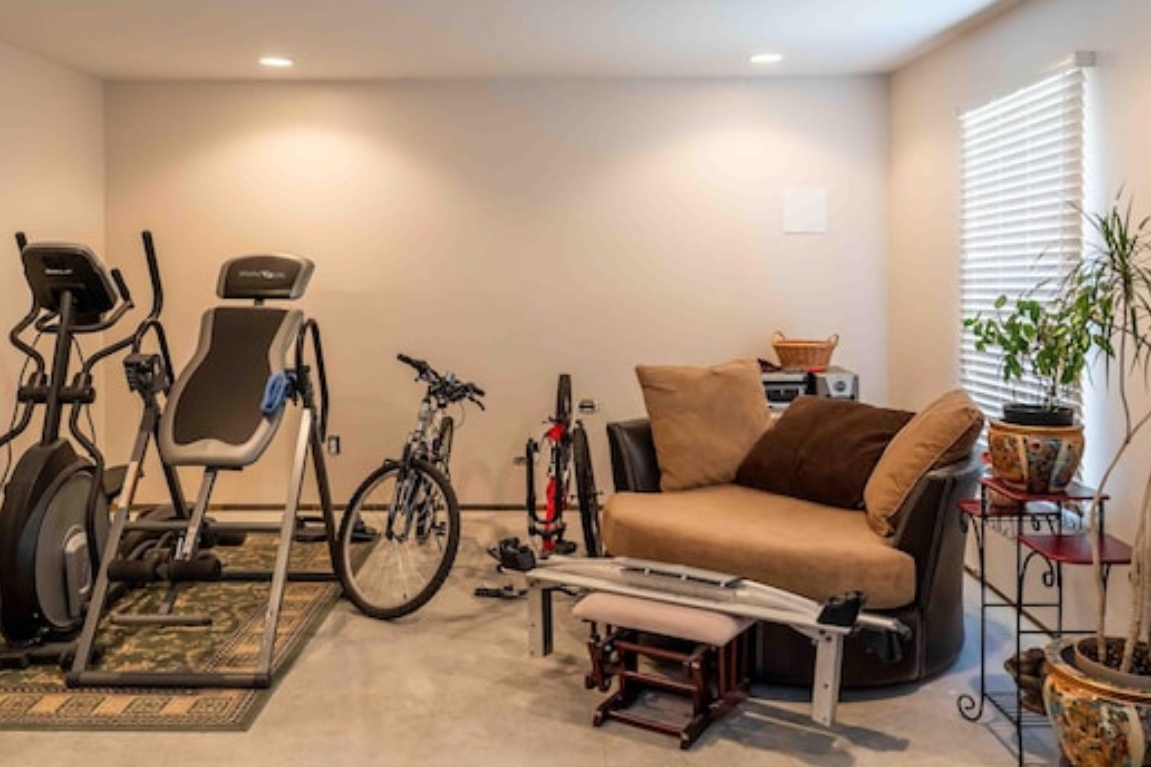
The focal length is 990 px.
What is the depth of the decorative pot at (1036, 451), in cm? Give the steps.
Edge pixels: (987, 456), (1083, 456)
Actual span ≈ 26.3 cm
Span in the image = 1083 − 987 = 96 px
Depth = focal length × actual span / span in the image = 990 × 26.3 / 96 = 271.2 cm
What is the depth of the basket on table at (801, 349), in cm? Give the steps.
Edge pixels: (770, 343), (838, 345)
Actual span ≈ 35.8 cm
Span in the image = √((838 − 770)² + (345 − 343)²) = 68 px
Depth = focal length × actual span / span in the image = 990 × 35.8 / 68 = 521.2 cm
